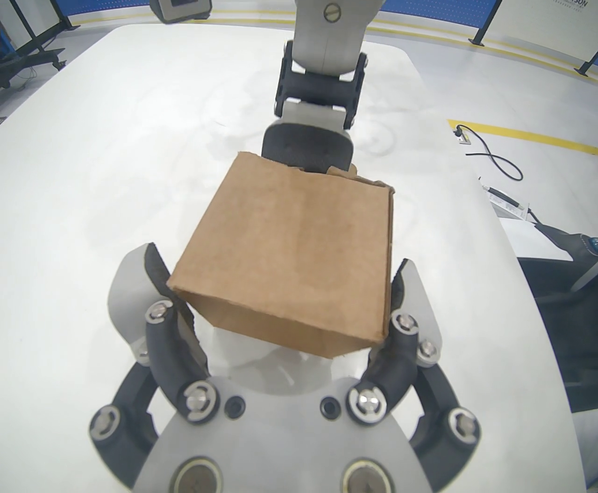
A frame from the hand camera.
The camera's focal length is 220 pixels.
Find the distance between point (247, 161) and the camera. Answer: Around 11.5cm.
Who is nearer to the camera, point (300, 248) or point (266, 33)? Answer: Point (300, 248), by the look of it.
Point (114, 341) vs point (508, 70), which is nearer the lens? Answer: I'd say point (114, 341).
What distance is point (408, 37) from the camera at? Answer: About 209.1cm.
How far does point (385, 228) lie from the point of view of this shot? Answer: I'd estimate 10.0cm.
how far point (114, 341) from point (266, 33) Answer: Estimated: 55.4cm.
